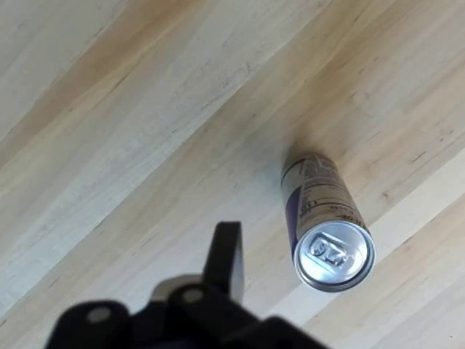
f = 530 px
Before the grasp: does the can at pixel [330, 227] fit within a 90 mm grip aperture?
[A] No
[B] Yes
B

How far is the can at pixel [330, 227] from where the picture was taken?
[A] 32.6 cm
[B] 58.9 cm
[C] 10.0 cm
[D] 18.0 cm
A

